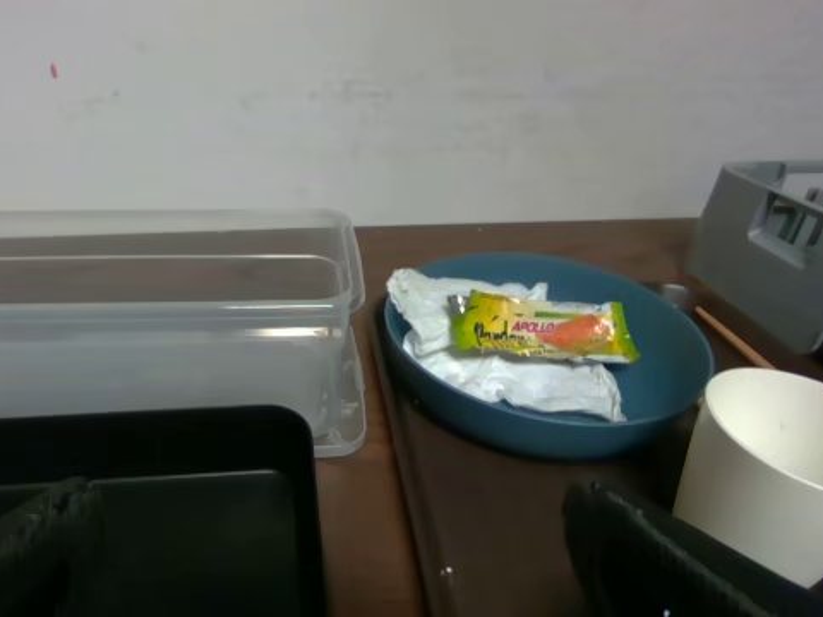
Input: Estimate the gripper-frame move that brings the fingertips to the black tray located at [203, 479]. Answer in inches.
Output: 2.8 in to the left, then 5.8 in down, then 6.5 in forward.
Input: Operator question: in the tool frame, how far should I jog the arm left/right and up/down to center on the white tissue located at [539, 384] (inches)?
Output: 5.4 in to the right, then 5.3 in down.
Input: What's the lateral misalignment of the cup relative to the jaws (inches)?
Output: 6.6 in to the right.
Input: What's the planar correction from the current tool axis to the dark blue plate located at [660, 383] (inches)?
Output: 8.2 in to the right, then 4.8 in down.
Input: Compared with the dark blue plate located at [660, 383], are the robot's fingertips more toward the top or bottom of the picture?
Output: Bottom.
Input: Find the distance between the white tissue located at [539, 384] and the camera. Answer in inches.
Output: 14.5 in.
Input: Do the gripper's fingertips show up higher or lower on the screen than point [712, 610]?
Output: Higher.
